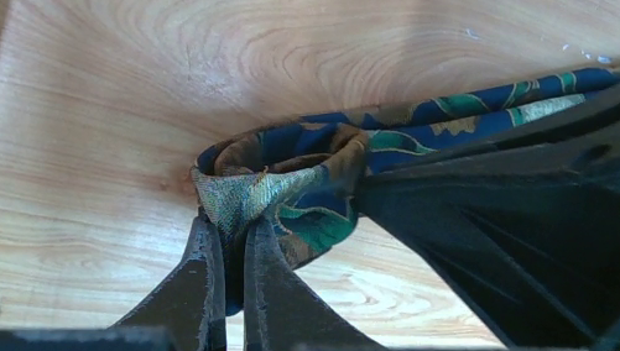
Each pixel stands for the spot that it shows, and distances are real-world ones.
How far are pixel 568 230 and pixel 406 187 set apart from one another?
45 millimetres

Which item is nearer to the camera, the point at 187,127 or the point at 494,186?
the point at 494,186

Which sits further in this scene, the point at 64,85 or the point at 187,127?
the point at 187,127

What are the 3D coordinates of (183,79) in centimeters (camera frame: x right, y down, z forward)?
(-4.2, -3.2, 17.2)

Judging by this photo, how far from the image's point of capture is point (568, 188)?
0.416 feet

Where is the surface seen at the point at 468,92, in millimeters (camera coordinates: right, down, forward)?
(64, -34, 229)

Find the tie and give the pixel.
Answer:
(475,103)

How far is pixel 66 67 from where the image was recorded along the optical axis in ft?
0.506

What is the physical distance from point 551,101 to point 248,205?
15.7 cm

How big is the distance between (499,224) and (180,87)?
0.104 m

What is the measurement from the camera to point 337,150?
7.00 inches

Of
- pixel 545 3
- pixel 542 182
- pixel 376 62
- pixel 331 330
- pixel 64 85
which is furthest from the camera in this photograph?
pixel 545 3

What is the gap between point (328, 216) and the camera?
0.167 meters

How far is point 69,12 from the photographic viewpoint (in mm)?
150

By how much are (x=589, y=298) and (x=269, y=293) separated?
88 mm

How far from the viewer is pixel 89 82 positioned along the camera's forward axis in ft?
0.520

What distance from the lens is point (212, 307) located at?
0.086 m

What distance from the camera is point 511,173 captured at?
13.8 centimetres
